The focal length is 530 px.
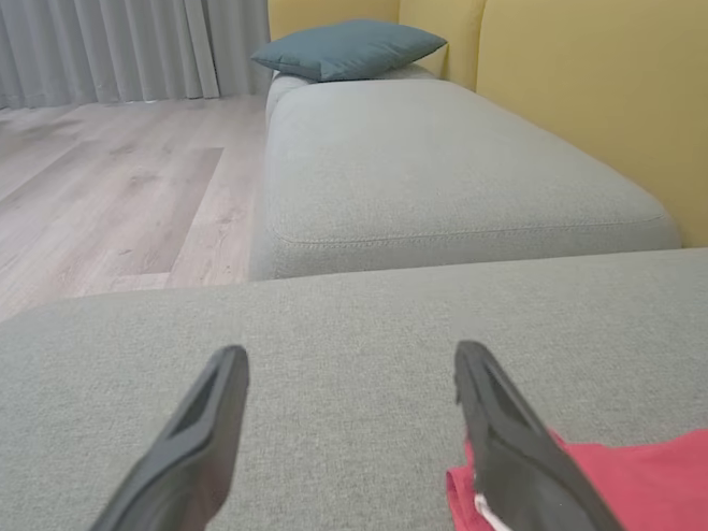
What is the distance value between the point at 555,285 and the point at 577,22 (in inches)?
31.17

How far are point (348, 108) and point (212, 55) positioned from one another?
2697 millimetres

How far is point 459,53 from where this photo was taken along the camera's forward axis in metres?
1.702

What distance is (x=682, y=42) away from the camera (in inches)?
28.92

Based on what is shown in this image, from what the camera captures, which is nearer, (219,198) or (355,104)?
(355,104)

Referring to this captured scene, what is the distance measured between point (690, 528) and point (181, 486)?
0.211m

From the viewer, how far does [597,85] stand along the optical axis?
945mm

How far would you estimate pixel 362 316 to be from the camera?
1.297 ft

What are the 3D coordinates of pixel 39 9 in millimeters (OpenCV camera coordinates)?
(-1945, -1584, 3303)

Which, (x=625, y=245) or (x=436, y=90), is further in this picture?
(x=436, y=90)

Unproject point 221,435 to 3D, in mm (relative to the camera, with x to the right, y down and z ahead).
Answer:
(-21, 28, 83)

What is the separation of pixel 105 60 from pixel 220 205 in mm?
2382

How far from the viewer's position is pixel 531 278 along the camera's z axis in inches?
17.57

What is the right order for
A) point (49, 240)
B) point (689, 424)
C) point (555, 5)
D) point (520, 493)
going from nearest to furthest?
point (520, 493) < point (689, 424) < point (555, 5) < point (49, 240)

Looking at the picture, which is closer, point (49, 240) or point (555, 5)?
point (555, 5)

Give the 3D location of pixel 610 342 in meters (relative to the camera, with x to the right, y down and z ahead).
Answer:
(0.171, 0.051, 0.346)

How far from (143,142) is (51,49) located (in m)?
1.496

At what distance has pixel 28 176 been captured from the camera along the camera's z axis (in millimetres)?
2095

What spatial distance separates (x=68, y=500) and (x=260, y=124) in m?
2.699

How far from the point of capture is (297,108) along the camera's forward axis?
1.273 metres

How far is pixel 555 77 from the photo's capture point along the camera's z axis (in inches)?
43.43

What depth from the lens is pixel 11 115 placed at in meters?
3.291

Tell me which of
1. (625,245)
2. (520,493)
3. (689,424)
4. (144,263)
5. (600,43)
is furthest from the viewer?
(144,263)
